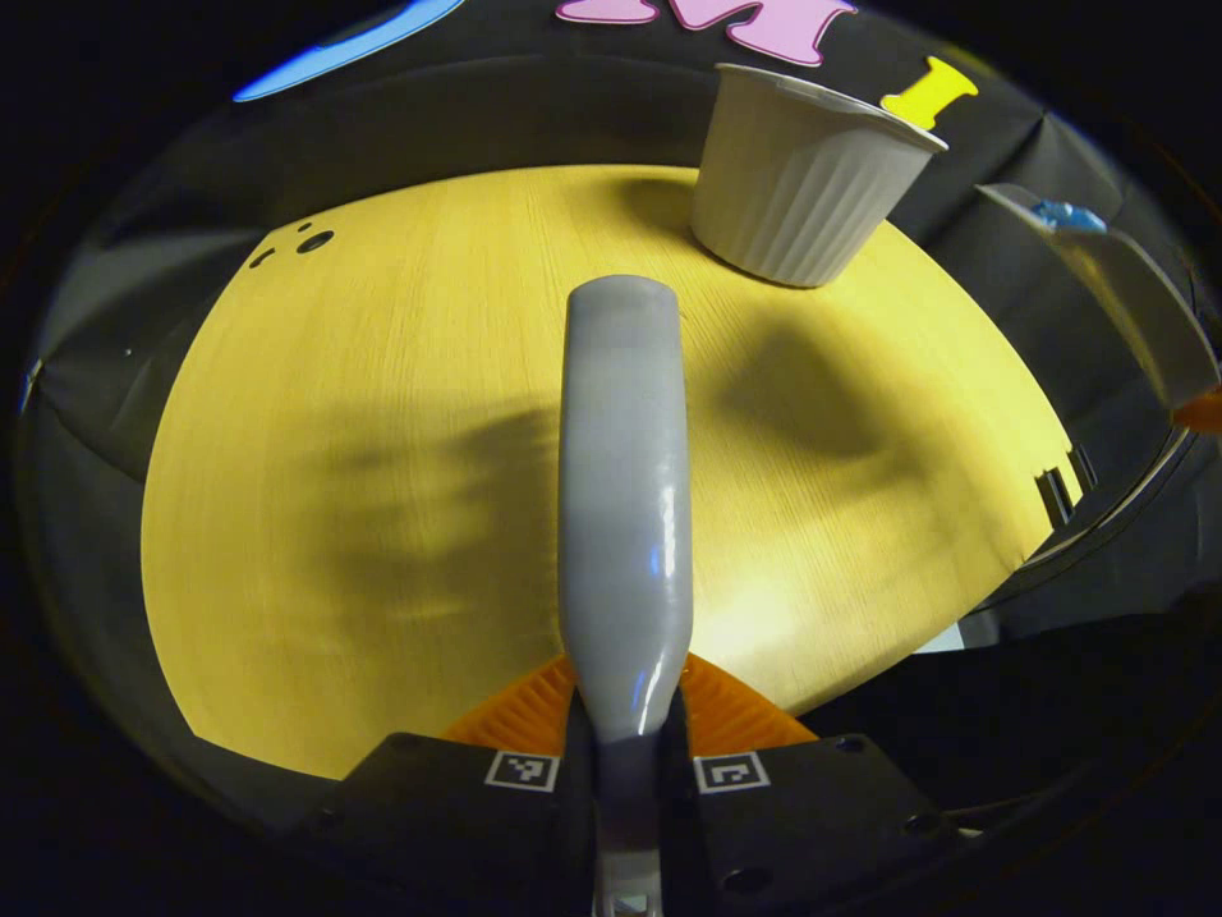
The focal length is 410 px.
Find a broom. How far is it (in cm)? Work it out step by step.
Pixel: (625, 496)
Edge pixels: (560, 598), (692, 598)
Span in pixels = 692 - 560 = 132 px
Physical span ~ 3.6 cm
Distance from the camera = focal length * physical span / span in pixels = 410 * 3.6 / 132 = 11.2 cm
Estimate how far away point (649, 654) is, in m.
0.098
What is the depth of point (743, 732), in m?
0.084
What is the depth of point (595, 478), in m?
0.109
